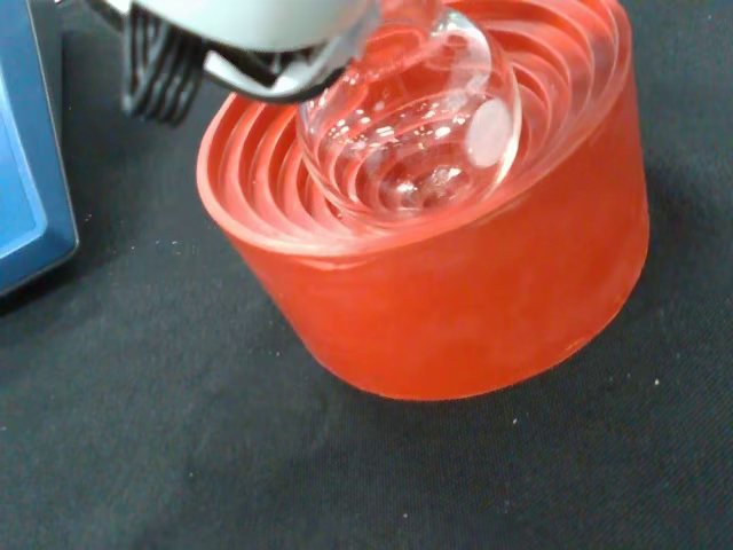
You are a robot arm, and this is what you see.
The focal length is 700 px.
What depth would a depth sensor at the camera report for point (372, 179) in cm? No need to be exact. 15
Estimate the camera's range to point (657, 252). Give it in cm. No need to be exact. 16
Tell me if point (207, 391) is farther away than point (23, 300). no
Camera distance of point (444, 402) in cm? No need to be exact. 15
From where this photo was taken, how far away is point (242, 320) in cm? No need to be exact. 19
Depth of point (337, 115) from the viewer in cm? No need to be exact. 15
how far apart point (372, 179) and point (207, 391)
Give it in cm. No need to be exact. 7
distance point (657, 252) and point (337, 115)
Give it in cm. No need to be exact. 8
